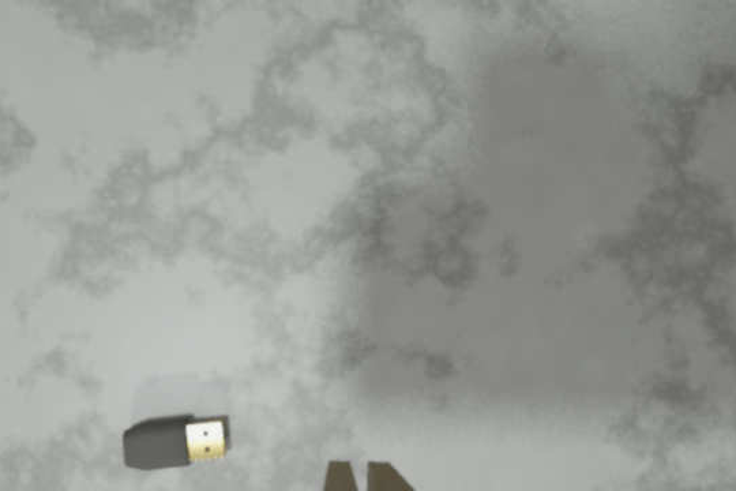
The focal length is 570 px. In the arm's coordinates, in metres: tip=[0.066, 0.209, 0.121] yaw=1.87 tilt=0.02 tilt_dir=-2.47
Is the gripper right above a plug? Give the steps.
Plug: pixel (172, 443)
Spot straight below the gripper: (345, 409)
Error right in the picture ≈ -0.058 m
Error up in the picture ≈ -0.010 m
Picture right, in the arm's axes = (cos(yaw), sin(yaw)) = (cos(1.87), sin(1.87)) = (-0.295, 0.956)
Picture up, in the arm's axes = (-sin(yaw), cos(yaw)) = (-0.956, -0.295)
Move = error right × picture right + error up × picture up = -0.058 × (-0.295, 0.956) + (-0.010) × (-0.956, -0.295) = (0.027, -0.052) m
Goal = tip + move = (0.066, 0.209) + (0.027, -0.052) = (0.093, 0.157) m
Length of the move = √(0.027² + (-0.052)²) = 0.059 m
Lined up (within 0.02 m)? 0.059 ≥ 0.02, so no
